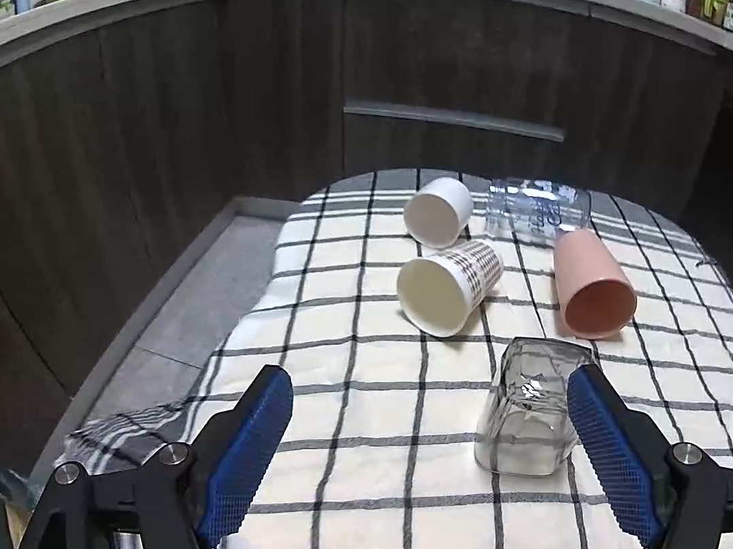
Is the white cup at (438, 211) skinnier than 42 mm? Answer yes or no. no
Okay, so there's the checked cloth at (367, 512). Is the white cup at (438, 211) closer to the camera than that, or farther? farther
So if the white cup at (438, 211) were to go to where the patterned paper cup at (445, 285) is, what's that move in the camera's left/right, up/down and forward/back? 3 mm to the right / 74 mm down / 108 mm back
I need the image direction: is the white cup at (438, 211) up or down from the checked cloth at (367, 512) in this shot? up
